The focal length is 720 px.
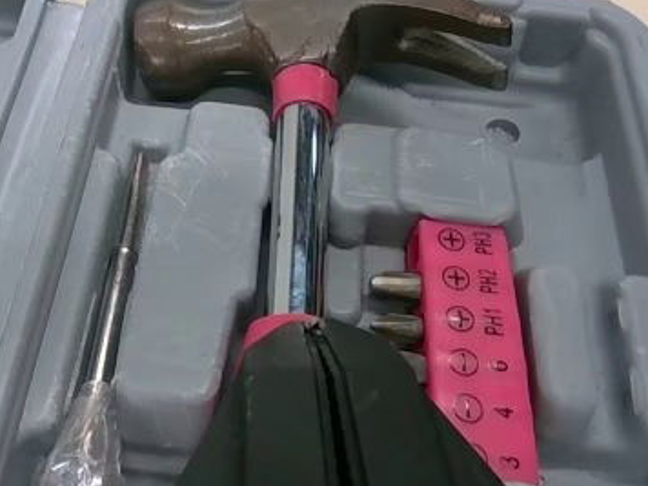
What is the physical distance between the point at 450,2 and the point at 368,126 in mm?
34

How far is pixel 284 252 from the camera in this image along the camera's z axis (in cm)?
11.6

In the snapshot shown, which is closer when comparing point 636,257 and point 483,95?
point 636,257

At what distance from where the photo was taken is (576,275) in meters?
0.126

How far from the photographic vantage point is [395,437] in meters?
0.069

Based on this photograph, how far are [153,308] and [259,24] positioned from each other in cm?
6.5

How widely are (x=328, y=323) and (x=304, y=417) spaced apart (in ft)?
0.089

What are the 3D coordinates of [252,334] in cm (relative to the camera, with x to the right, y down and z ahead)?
(-1.1, 1.4, 10.9)

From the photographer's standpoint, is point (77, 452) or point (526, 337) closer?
point (77, 452)

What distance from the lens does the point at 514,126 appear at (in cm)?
15.2

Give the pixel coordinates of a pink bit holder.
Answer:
(472,330)

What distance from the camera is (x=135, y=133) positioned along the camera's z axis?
123 mm

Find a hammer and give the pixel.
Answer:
(304,39)

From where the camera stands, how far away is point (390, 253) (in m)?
0.127

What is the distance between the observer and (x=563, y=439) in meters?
0.111

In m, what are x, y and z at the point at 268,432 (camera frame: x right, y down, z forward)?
(-0.006, 0.018, 0.069)

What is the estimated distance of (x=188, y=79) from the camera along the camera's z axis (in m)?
0.145

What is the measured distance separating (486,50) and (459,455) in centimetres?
10.6

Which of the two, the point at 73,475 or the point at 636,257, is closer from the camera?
the point at 73,475
